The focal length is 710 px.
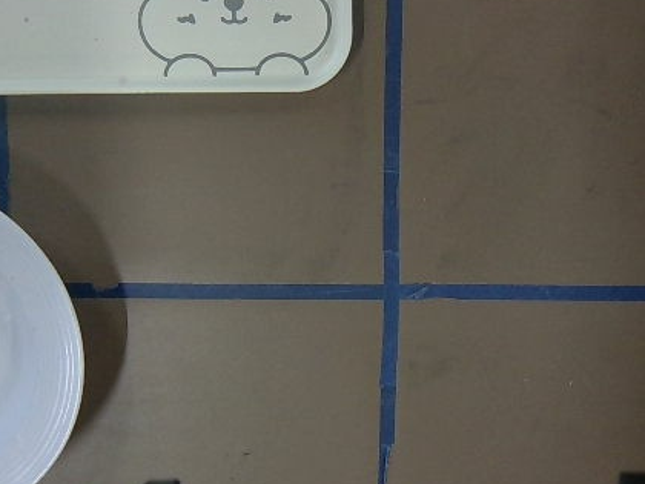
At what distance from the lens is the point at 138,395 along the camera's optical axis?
46.9cm

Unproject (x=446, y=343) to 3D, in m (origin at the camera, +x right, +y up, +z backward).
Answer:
(0.080, -0.065, -0.459)

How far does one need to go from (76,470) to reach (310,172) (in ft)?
0.825

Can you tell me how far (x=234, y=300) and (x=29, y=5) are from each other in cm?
21.7

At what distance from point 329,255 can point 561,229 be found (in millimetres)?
147

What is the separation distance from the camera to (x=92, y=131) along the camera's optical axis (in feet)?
1.459

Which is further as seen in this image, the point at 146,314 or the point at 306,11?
the point at 146,314

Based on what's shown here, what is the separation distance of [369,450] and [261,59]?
0.260 metres

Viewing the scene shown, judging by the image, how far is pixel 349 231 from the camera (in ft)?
1.476

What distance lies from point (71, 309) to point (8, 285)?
4.6 centimetres

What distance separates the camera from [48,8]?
432mm

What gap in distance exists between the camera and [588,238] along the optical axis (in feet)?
1.464

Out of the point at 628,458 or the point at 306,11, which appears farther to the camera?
the point at 628,458

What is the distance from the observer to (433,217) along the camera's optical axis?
44.7cm

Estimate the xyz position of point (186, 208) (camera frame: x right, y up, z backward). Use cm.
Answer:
(-8.5, 2.1, -45.0)

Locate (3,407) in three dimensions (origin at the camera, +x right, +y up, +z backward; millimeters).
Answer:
(-202, -105, -459)

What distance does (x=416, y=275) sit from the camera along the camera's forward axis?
453 mm

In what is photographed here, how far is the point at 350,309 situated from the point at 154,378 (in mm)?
135

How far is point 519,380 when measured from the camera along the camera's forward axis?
461mm

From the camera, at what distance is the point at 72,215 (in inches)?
17.84
